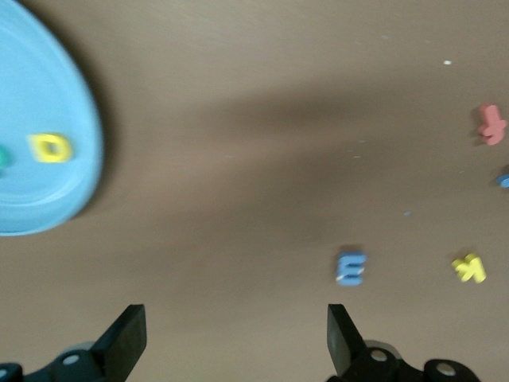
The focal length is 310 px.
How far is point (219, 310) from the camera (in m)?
0.335
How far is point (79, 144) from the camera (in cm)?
24.7
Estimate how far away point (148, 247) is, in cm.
30.0
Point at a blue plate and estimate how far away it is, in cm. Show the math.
Location: (50, 123)
Edge pixels: (51, 34), (51, 227)
Size in pixels = 227 - 34 = 193 px
Physical size ≈ 15.1 cm
Distance = focal length · physical size / size in pixels = 310 · 15.1 / 193 = 24.3 cm
